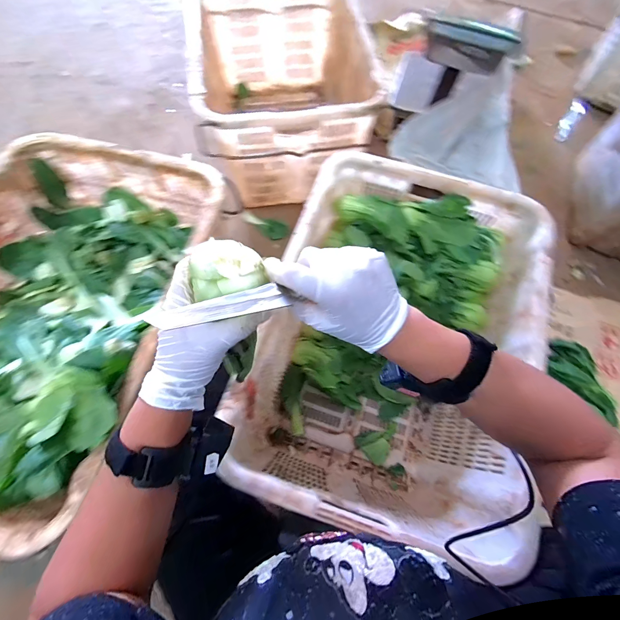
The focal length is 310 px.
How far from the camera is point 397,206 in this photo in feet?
2.255

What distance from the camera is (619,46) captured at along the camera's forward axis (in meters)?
1.072

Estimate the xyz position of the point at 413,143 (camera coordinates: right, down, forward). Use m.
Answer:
(0.366, -0.585, 1.085)

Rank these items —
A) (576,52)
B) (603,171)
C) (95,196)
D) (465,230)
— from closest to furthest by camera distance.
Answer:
(465,230) → (95,196) → (603,171) → (576,52)

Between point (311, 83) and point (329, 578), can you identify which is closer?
point (329, 578)

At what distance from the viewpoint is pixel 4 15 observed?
1.501m

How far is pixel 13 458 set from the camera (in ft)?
1.439

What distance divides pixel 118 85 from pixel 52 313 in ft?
3.771

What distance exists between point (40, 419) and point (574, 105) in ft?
6.240

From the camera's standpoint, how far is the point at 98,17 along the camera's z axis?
1420 mm

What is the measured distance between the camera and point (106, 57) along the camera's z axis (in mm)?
1306

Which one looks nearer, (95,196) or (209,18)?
(95,196)

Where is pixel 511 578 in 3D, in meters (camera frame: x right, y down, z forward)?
(0.250, 0.333, 0.383)

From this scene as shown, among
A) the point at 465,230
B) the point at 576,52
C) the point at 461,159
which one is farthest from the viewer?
the point at 576,52

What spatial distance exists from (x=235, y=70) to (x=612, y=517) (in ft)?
4.968

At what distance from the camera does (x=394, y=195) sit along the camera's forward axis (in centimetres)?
72.0

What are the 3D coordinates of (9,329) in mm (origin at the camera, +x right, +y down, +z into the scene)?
(-566, 36, 580)

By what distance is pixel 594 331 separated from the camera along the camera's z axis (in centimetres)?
90.4

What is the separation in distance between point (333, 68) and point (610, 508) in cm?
129.6

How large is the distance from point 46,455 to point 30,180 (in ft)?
1.949

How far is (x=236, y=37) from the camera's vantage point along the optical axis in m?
1.082

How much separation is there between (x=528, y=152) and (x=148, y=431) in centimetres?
166.4

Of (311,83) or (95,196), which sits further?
(311,83)
